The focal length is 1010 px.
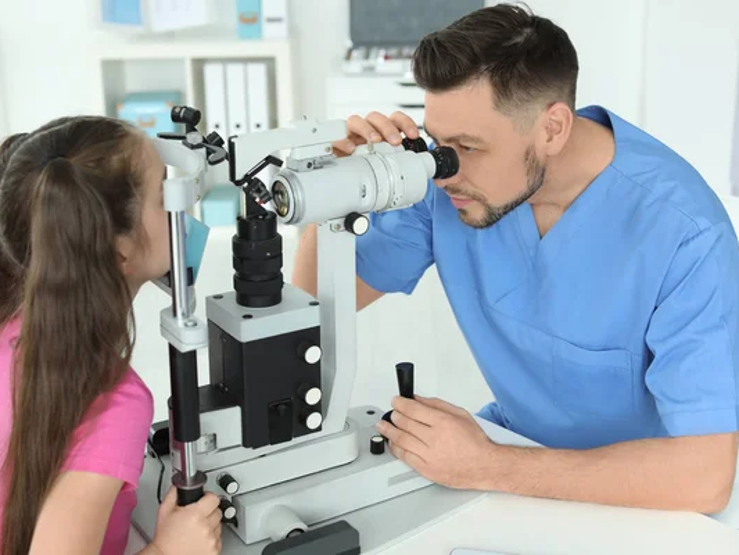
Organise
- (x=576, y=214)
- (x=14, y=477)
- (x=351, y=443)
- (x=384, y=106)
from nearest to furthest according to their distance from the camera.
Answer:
(x=14, y=477)
(x=351, y=443)
(x=576, y=214)
(x=384, y=106)

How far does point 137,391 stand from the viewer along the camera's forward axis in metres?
1.12

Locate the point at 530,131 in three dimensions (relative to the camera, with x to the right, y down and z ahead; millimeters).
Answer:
(241, -219, 1511)

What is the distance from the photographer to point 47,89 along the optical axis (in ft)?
14.2

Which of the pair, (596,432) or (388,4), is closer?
(596,432)

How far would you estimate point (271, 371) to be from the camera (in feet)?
3.74

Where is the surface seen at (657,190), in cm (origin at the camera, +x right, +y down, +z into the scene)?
(41, -12, 143)

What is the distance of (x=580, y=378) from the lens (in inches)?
59.1

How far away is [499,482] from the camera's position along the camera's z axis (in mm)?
1262

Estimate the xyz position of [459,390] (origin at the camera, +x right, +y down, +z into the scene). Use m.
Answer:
(0.27, 0.33, 2.98)

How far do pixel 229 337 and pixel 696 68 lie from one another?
3130mm

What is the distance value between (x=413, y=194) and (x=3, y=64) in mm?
3579

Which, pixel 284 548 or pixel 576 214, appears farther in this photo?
pixel 576 214

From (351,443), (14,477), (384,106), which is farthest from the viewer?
(384,106)

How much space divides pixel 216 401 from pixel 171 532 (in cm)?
15

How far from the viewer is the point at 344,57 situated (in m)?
4.15

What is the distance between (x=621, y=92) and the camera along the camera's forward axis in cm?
417

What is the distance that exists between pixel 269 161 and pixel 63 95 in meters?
3.52

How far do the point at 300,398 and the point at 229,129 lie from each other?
2.99 meters

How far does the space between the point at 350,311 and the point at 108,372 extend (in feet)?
0.97

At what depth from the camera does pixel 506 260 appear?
155cm

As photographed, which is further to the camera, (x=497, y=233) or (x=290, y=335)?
(x=497, y=233)

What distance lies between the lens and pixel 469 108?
4.85 ft
